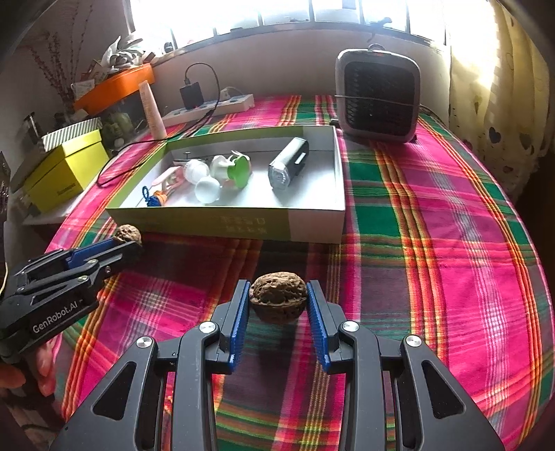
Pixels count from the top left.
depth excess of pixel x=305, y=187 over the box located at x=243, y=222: 5.0 cm
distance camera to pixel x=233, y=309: 8.9 cm
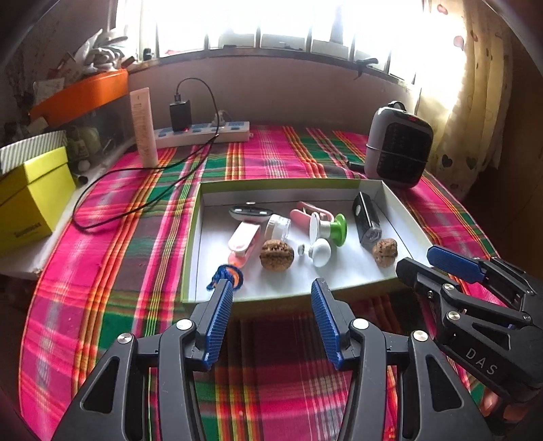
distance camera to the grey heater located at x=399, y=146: 26.4 cm
